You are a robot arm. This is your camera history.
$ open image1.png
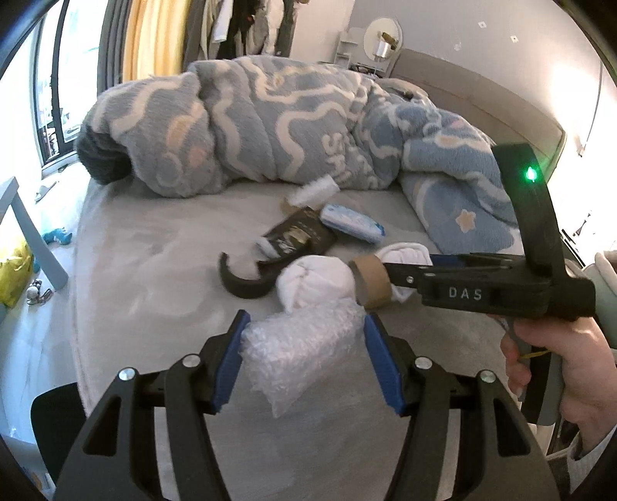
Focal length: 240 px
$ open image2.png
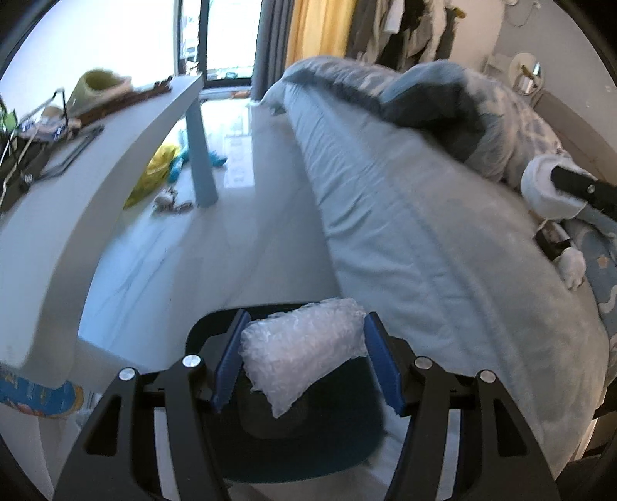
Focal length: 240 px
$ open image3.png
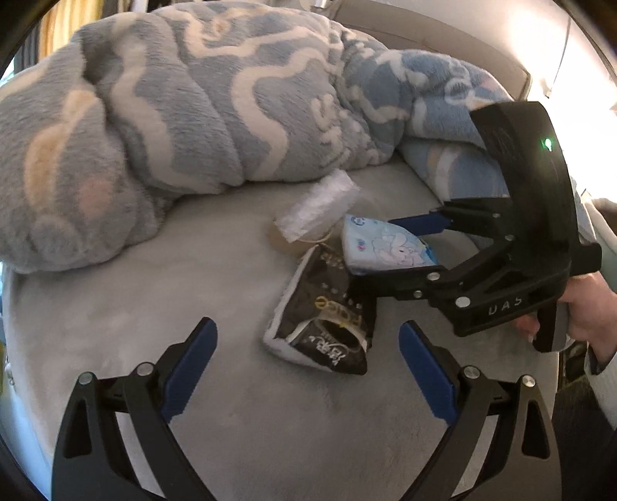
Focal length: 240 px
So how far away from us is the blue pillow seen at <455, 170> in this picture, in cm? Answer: 22.8 cm
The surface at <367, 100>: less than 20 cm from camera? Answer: no
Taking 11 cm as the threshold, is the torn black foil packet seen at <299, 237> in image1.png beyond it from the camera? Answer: yes
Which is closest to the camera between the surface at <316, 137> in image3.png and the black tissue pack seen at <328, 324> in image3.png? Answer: the black tissue pack seen at <328, 324> in image3.png
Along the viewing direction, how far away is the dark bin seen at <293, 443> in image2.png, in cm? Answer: 36.6 cm
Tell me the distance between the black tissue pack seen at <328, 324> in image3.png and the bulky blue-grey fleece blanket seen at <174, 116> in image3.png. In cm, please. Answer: 15.4 cm
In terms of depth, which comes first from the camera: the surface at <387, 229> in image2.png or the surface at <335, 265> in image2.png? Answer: the surface at <387, 229> in image2.png
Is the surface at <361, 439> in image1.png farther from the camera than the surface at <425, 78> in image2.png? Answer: no
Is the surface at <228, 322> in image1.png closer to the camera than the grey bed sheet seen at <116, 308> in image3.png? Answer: no
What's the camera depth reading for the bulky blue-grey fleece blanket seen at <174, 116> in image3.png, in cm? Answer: 11.2 cm
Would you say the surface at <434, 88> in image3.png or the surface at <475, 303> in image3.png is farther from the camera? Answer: the surface at <434, 88> in image3.png
